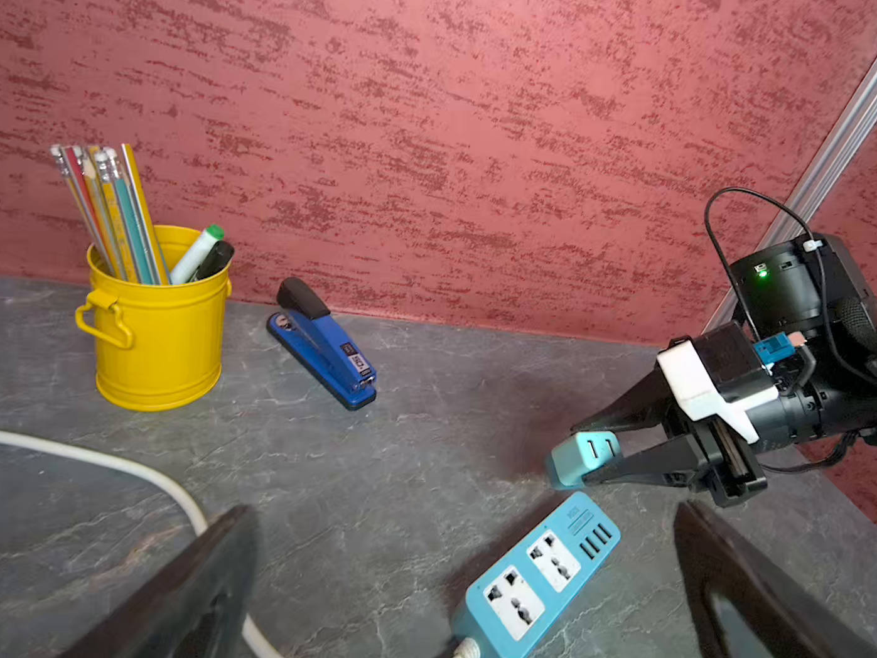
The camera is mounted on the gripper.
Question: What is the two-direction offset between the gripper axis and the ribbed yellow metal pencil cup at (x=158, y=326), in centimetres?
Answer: 23.0 cm left, 8.2 cm down

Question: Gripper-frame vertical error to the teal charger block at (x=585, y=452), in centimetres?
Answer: 14.9 cm down

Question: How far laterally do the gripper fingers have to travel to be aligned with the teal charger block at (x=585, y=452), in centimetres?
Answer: 8.6 cm right

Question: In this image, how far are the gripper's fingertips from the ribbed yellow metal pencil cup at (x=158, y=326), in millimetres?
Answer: 320 mm

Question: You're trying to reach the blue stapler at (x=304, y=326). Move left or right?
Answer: left

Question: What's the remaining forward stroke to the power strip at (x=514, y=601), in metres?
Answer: 0.106 m

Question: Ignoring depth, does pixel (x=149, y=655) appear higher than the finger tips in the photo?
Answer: no

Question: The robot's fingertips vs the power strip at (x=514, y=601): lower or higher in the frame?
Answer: higher

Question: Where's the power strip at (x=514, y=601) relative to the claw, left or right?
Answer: right

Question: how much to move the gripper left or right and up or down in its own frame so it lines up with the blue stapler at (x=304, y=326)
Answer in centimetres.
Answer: 16.7 cm left, 14.8 cm down

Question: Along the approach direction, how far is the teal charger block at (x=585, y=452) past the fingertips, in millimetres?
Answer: 156 mm

